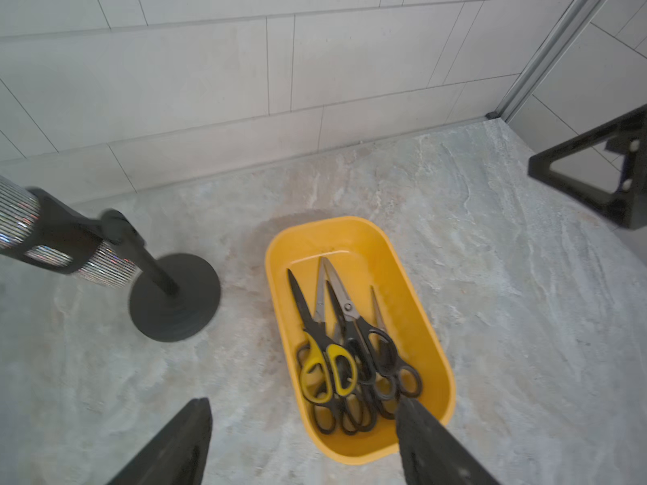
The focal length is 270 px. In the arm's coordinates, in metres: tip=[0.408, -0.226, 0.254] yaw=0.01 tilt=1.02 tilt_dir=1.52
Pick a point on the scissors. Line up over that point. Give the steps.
Scissors: at (333, 357)
Going straight down, the gripper lands at: (290, 417)
Gap right in the picture ≈ 0.048 m
Gap up in the picture ≈ 0.056 m
Picture right, in the arm's axes = (cos(yaw), sin(yaw)) = (cos(0.01), sin(0.01)) = (1.000, 0.010)
Picture up, in the arm's axes = (-sin(yaw), cos(yaw)) = (-0.010, 1.000)
Move = gap right × picture right + gap up × picture up = 0.048 × (1.000, 0.010) + 0.056 × (-0.010, 1.000) = (0.047, 0.056) m
Target = tip + move = (0.408, -0.226) + (0.047, 0.056) = (0.455, -0.170) m
Length of the move = √(0.047² + 0.056²) = 0.073 m
Lined up to begin with (within 0.02 m)? 0.073 ≥ 0.02, so no
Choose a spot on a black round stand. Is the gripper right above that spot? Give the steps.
Black round stand: at (168, 319)
Going straight down, the gripper lands at: (290, 417)
Gap right in the picture ≈ -0.146 m
Gap up in the picture ≈ 0.093 m
Picture right, in the arm's axes = (cos(yaw), sin(yaw)) = (cos(0.01), sin(0.01)) = (1.000, 0.010)
Picture up, in the arm's axes = (-sin(yaw), cos(yaw)) = (-0.010, 1.000)
Move = gap right × picture right + gap up × picture up = -0.146 × (1.000, 0.010) + 0.093 × (-0.010, 1.000) = (-0.147, 0.092) m
Target = tip + move = (0.408, -0.226) + (-0.147, 0.092) = (0.261, -0.134) m
Length of the move = √((-0.147)² + 0.092²) = 0.173 m
Lined up (within 0.02 m)? 0.173 ≥ 0.02, so no
